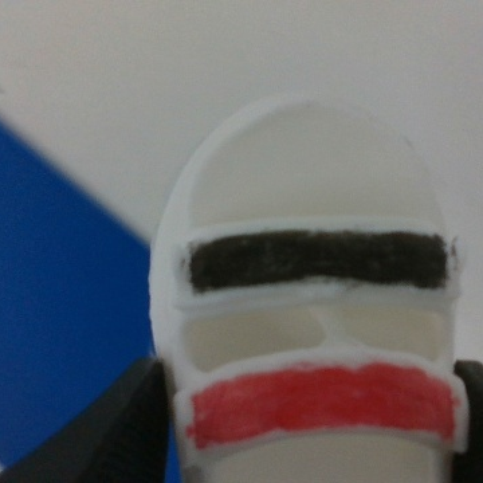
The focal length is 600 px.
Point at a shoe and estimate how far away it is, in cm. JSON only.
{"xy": [310, 334], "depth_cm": 9.3}
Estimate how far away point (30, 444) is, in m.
0.23
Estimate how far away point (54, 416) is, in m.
0.22
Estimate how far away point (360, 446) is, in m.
0.09
